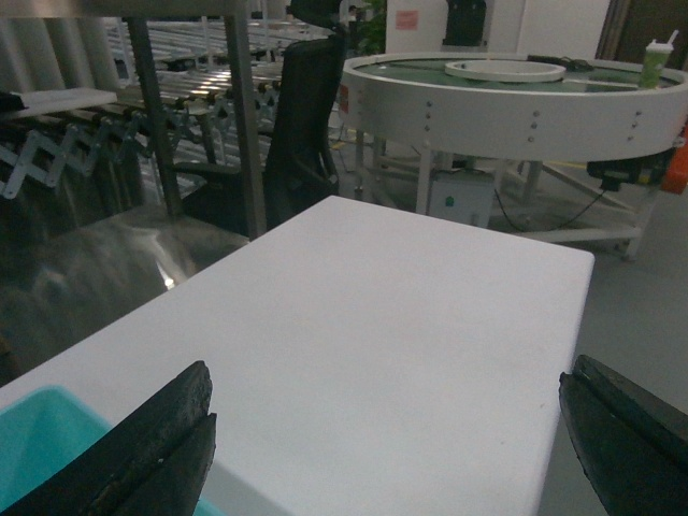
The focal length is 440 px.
<question>How much distance separates the camera from the spot at pixel (387, 378)?</question>
<answer>0.451 m.</answer>
<question>Let me know the depth of the spot at pixel (31, 485).</question>
<answer>0.304 m.</answer>
<question>Give me the depth of the spot at pixel (256, 440).</question>
<answer>0.384 m.</answer>
<question>What's the camera's distance to the spot at pixel (118, 357)?</question>
<answer>0.473 m.</answer>
<question>how about the spot at pixel (81, 165), is it farther than 0.75 m from the camera</question>
<answer>Yes.</answer>
<question>Could you estimate how far the spot at pixel (487, 370) is from the camera?</question>
<answer>0.462 m.</answer>
<question>Let me know whether the spot at pixel (244, 95) is farther from the camera than 0.5 m.</question>
<answer>Yes.</answer>
